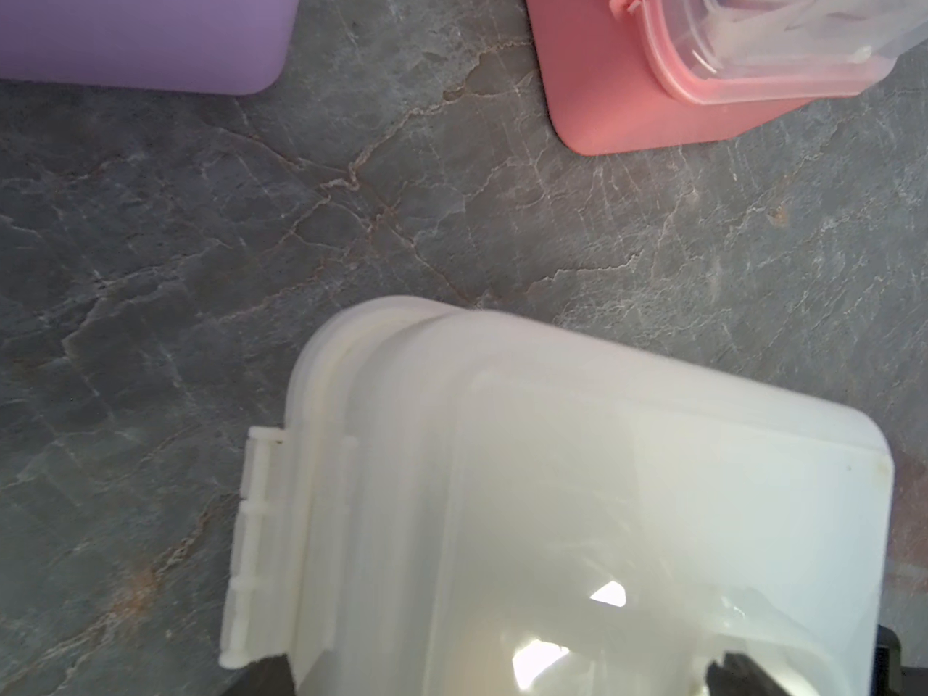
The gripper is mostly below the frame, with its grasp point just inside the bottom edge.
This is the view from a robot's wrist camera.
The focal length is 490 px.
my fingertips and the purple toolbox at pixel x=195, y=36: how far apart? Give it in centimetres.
around 16.6 centimetres
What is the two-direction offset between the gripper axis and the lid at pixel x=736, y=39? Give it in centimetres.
right by 8.4 centimetres, up by 11.9 centimetres
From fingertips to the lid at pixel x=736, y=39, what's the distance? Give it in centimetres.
around 20.3 centimetres
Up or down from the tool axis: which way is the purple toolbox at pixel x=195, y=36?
up
